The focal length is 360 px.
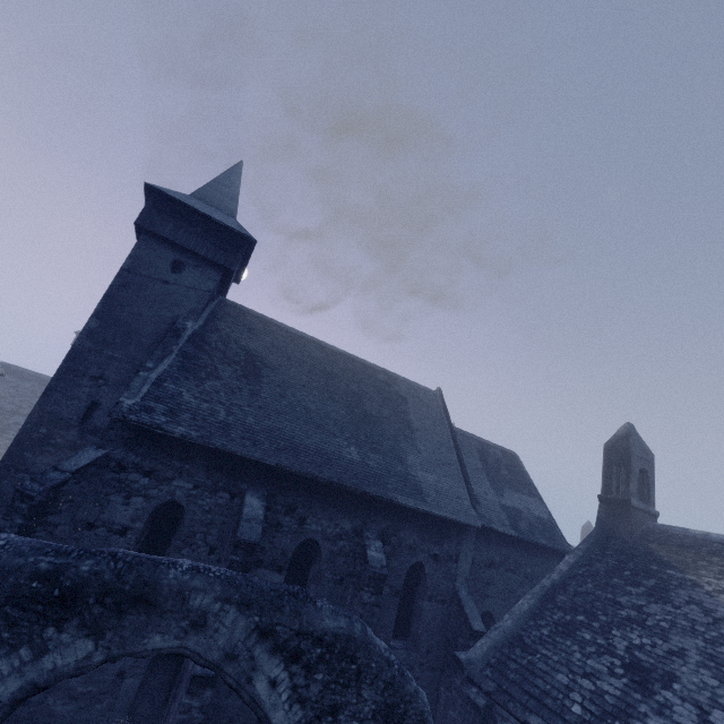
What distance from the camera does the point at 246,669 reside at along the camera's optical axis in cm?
650

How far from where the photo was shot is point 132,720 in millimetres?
8953

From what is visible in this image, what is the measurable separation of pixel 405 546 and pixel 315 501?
3.91 metres

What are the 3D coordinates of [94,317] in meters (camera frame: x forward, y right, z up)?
(12.41, -9.17, 1.53)

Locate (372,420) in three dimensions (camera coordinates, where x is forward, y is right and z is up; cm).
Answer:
(1561, 46, -251)

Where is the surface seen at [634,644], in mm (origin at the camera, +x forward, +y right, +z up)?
(10141, 7621, -7907)

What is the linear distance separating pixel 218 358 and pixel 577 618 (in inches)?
587

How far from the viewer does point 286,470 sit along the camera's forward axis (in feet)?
36.9

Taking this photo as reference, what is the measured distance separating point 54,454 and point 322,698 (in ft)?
34.0

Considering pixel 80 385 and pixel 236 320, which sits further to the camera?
pixel 236 320

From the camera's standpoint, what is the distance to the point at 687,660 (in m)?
9.23

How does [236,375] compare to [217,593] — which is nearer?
[217,593]

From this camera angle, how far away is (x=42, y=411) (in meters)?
11.3

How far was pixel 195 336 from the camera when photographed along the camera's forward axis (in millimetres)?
13547

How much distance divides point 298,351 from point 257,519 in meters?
7.73

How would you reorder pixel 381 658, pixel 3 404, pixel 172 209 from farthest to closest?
pixel 3 404 → pixel 172 209 → pixel 381 658

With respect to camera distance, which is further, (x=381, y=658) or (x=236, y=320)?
(x=236, y=320)

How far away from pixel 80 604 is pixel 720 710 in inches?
522

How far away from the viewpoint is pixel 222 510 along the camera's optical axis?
10.7 meters

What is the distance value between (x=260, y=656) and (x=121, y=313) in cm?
1151

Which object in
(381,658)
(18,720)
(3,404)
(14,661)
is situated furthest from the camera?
(3,404)

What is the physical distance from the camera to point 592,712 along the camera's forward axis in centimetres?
901

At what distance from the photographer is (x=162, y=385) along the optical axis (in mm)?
11281
